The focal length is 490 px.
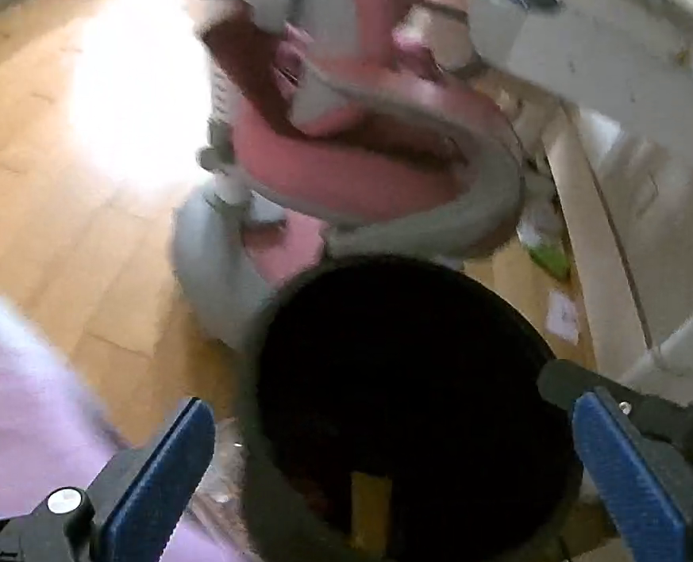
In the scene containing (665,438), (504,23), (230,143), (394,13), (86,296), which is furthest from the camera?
(86,296)

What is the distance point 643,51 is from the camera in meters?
0.331

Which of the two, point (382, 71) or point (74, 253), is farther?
point (74, 253)

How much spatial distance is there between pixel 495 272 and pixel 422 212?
2.404ft

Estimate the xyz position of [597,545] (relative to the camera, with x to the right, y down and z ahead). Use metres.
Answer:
(0.465, 0.516, 0.747)

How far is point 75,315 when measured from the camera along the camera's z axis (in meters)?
0.820

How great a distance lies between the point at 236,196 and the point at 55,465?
75.8 centimetres

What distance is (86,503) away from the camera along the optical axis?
0.071 metres

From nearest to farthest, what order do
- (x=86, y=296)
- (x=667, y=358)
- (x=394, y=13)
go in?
(x=394, y=13) < (x=667, y=358) < (x=86, y=296)

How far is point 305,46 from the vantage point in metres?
0.524

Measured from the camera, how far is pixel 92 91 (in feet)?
4.185

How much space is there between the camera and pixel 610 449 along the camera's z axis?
0.088 metres

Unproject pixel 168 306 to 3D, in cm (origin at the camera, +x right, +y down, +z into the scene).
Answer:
(-34.2, 5.0, 89.8)

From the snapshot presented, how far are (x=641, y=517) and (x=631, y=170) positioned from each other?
1305 millimetres

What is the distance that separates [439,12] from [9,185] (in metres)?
1.035

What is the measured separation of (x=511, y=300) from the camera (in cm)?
115.2

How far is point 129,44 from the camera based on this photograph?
1.510 m

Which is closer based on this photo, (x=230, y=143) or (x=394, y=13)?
(x=394, y=13)

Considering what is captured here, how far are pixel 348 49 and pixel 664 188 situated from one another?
2.909 feet

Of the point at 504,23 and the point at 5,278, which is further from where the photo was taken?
the point at 5,278

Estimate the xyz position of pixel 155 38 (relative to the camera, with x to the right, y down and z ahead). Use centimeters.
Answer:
(-73.8, -89.9, 158.3)

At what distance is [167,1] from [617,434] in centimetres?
233.4

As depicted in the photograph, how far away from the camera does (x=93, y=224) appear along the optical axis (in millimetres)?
967
